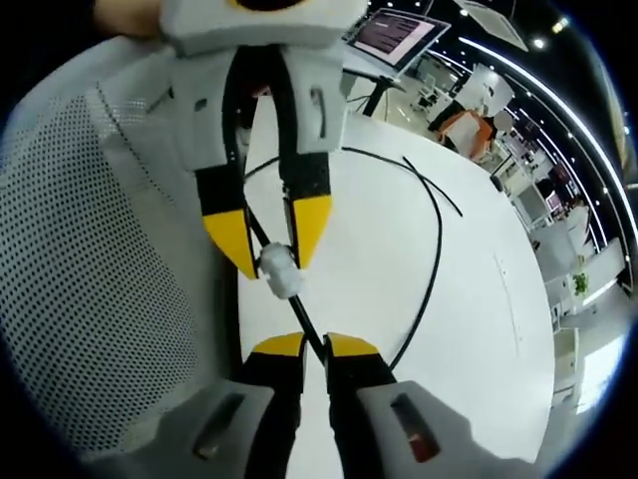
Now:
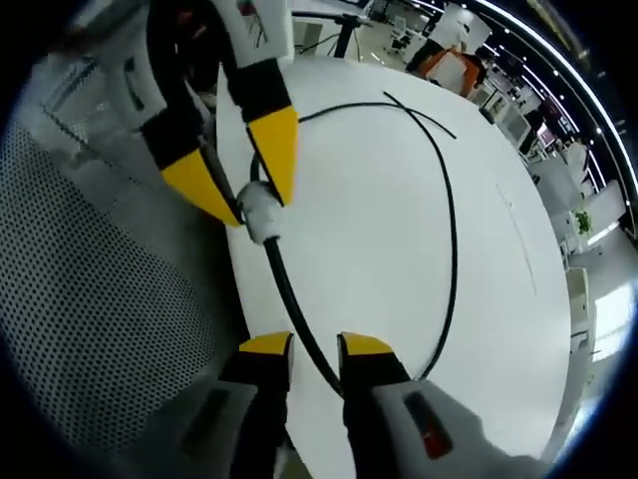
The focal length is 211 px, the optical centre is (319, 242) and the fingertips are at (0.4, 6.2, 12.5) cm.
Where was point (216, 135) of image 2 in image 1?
[244, 170]
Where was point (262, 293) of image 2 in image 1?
[252, 320]
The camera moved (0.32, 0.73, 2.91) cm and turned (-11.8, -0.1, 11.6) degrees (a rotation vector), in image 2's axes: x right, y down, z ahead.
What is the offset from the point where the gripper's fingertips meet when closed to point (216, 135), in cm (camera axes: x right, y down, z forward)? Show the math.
In image 1: (244, 170)
Lens distortion: too large to triangulate
Estimated depth ≈ 22.5 cm
Right of the camera ≈ -13.4 cm
Down from the camera ≈ -13.9 cm
Offset = (right, down, depth) - fingertips = (-13.4, -13.9, 22.5) - (0.4, 6.2, 12.5) = (-13.8, -20.1, 10.0) cm
Would closing now pinch that exact spot? no
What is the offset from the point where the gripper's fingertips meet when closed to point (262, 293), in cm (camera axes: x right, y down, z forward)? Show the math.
In image 1: (252, 320)
Lens distortion: too large to triangulate
Estimated depth ≈ 17.6 cm
Right of the camera ≈ -5.0 cm
Down from the camera ≈ 4.5 cm
Offset = (right, down, depth) - fingertips = (-5.0, 4.5, 17.6) - (0.4, 6.2, 12.5) = (-5.4, -1.7, 5.1) cm
Would closing now pinch that exact spot? no
